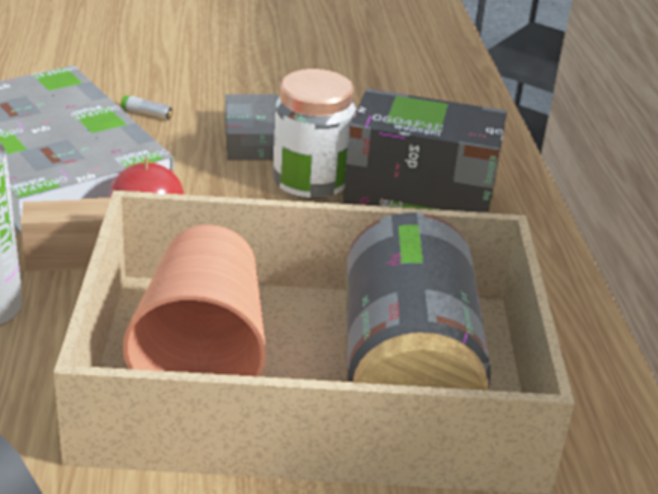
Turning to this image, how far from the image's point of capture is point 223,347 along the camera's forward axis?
0.750m

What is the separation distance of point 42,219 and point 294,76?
0.246 m

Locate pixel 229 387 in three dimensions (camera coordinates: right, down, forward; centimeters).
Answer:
(-5.7, 8.1, 63.5)

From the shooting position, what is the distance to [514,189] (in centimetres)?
98.1

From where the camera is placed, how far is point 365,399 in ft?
2.095

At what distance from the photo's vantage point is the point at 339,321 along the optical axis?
803mm

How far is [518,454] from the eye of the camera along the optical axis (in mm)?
662

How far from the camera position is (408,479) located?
0.675 metres

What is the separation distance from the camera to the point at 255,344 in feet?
2.367

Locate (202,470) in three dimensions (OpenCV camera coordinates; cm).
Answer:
(-7.7, 13.7, 67.3)

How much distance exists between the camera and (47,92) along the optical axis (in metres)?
0.999

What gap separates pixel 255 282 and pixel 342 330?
0.092 metres

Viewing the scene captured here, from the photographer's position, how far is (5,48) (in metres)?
1.151

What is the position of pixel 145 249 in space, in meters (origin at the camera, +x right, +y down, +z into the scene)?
(-0.136, 0.002, 0.815)

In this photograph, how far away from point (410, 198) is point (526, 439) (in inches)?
12.32

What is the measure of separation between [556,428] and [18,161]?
491 mm
